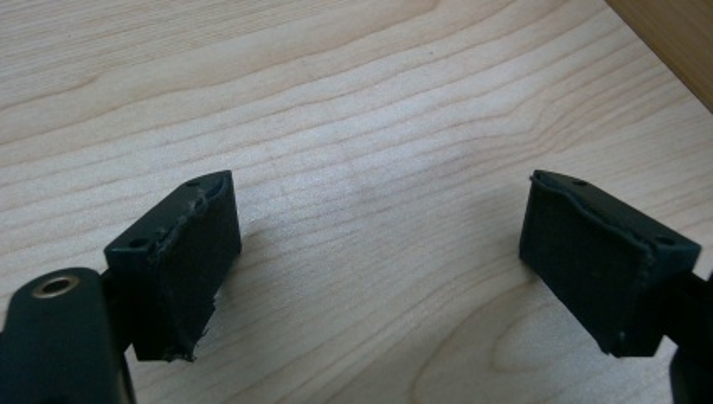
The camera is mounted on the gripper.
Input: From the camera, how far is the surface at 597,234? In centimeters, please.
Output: Approx. 6.7 cm.
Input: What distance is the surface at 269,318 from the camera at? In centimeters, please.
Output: Approx. 9.2 cm.
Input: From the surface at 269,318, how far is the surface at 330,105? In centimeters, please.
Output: Approx. 6.8 cm.
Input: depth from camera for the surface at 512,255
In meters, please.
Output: Approx. 0.099 m.
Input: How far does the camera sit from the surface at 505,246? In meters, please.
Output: Approx. 0.100 m.
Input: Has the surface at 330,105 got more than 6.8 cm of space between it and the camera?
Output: Yes.
